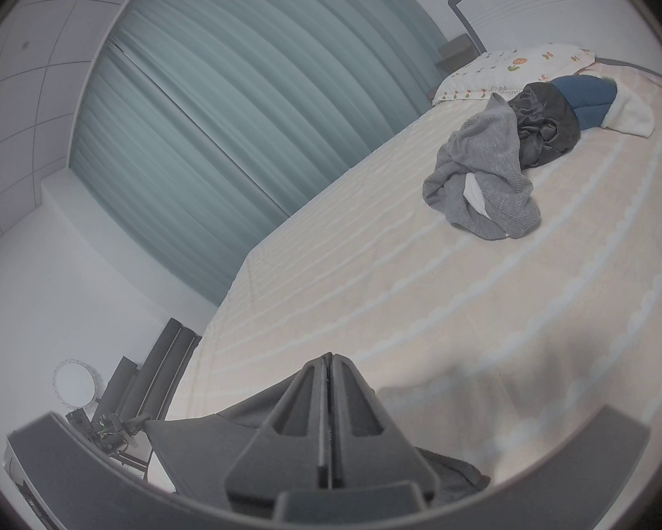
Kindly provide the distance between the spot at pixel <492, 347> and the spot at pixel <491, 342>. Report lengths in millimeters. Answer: 5 mm
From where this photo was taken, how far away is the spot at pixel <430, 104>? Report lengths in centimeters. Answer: 103.7 cm
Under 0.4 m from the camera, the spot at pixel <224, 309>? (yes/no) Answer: No
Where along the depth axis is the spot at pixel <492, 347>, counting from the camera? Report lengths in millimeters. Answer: 159 mm
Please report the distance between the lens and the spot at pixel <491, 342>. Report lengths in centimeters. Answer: 16.3 cm
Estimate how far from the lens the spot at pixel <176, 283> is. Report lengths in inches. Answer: 83.0 in
